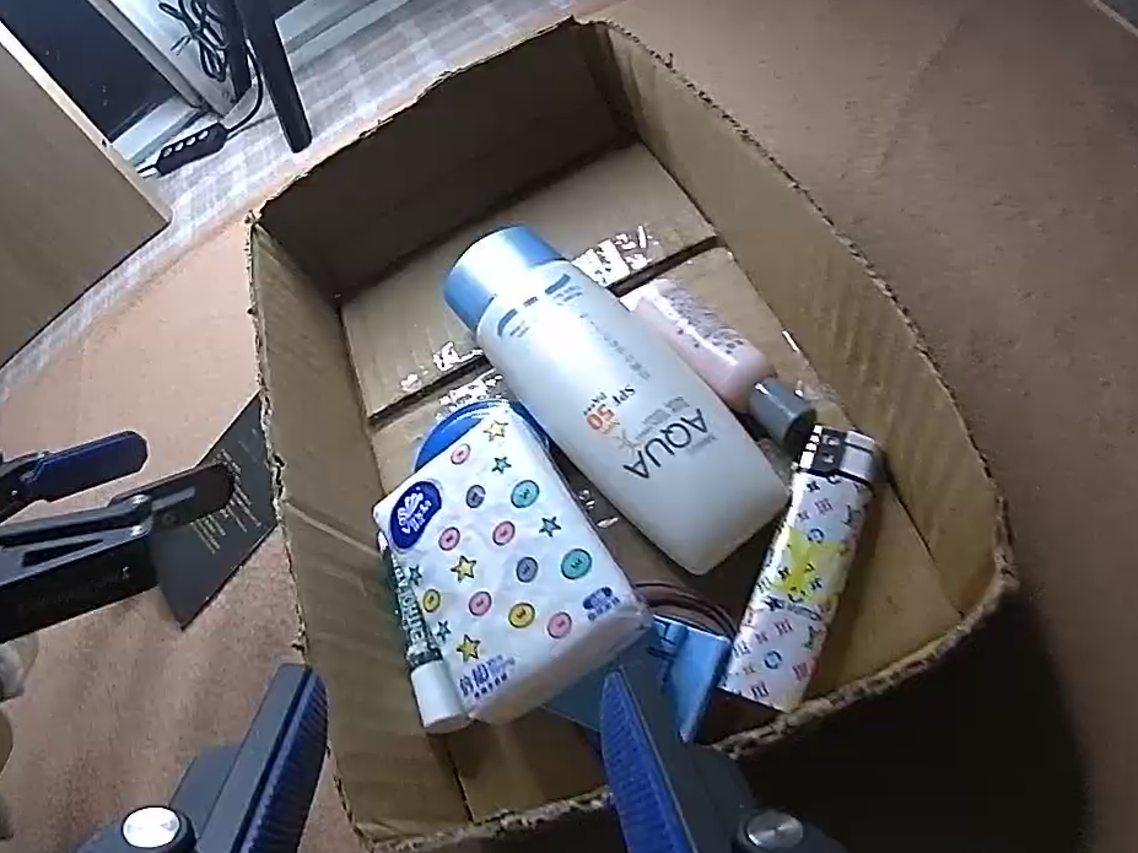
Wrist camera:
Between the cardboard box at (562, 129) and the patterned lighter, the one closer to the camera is the patterned lighter.
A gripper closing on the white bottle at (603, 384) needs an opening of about 0.045 m.
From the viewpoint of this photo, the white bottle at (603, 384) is 0.222 m away.
